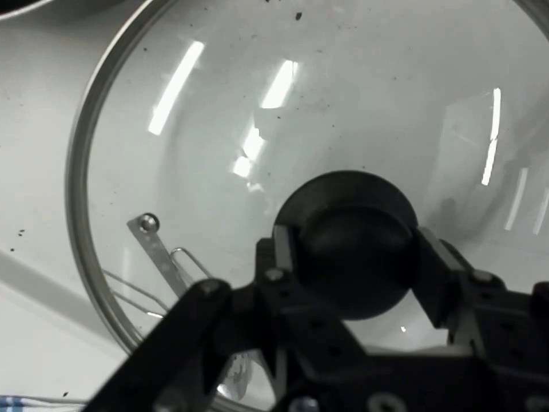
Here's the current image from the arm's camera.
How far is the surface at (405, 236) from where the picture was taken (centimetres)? around 15.4 cm
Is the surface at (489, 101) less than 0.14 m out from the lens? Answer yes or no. no
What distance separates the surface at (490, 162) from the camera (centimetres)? around 29.2 cm
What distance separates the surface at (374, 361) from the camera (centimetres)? around 8.8 cm
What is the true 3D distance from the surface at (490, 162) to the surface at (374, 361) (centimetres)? around 24.9 cm
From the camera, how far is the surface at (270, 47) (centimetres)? around 27.0 cm
